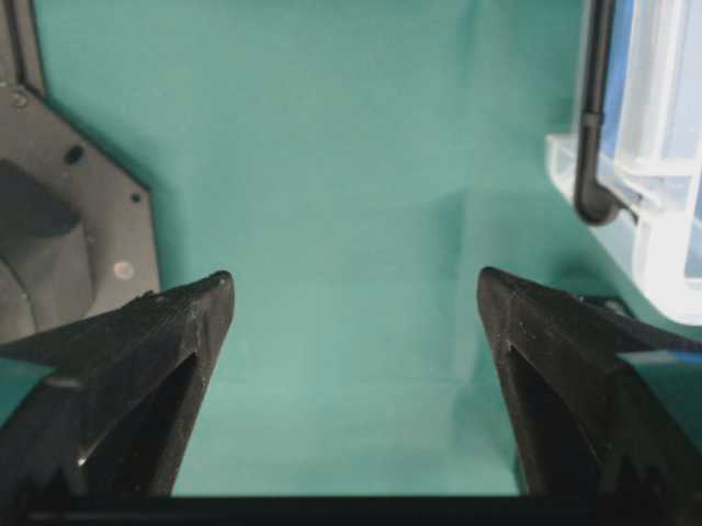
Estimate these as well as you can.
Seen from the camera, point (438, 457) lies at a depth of 19 in.
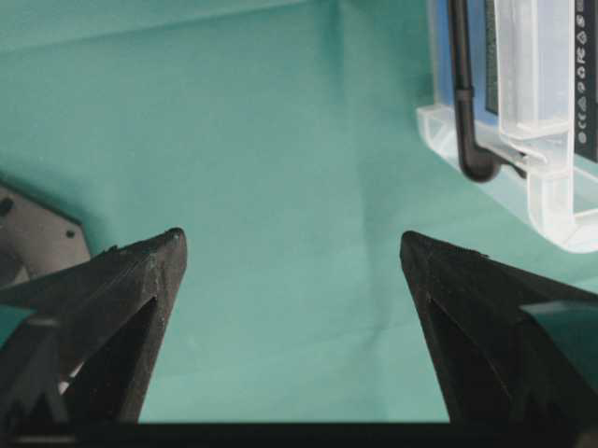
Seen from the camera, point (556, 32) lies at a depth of 9 in.
